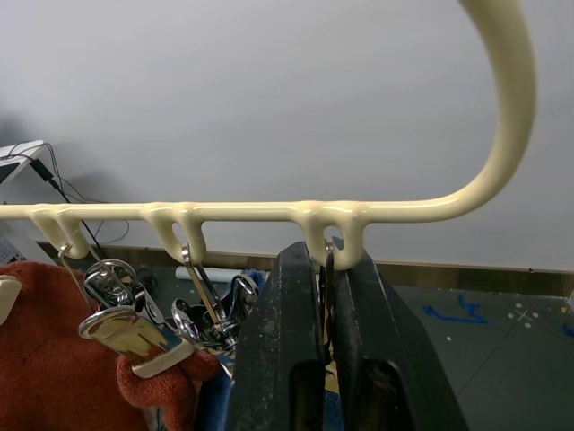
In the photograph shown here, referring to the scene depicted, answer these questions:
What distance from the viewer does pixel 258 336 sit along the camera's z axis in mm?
64

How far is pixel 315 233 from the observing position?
0.08 m

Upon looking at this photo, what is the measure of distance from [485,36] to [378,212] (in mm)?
39

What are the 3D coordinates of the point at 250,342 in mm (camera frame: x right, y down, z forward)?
(-7, 24, 63)

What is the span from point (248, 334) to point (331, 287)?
24 mm

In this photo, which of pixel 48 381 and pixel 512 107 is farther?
pixel 48 381

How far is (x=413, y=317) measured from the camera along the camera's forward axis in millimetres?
68

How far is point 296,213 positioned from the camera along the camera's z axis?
8.5cm

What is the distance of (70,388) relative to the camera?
0.463 feet

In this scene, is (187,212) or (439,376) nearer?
(439,376)

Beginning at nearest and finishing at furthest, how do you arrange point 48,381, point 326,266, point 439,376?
point 439,376 < point 326,266 < point 48,381

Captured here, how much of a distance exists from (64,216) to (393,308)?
0.314ft

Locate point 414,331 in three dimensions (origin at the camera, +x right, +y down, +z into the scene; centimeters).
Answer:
(2.4, 2.2, 6.5)

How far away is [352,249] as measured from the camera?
3.12 inches

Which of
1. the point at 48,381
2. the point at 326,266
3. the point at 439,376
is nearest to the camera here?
the point at 439,376

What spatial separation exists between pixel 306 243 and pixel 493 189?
0.139 ft

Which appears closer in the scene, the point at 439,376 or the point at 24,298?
the point at 439,376

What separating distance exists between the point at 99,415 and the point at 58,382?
21 mm

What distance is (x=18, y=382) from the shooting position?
13.5 centimetres

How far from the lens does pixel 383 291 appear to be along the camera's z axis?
0.238ft

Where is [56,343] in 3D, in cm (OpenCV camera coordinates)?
(-9.6, 5.4, 14.1)

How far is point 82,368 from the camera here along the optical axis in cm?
14.2
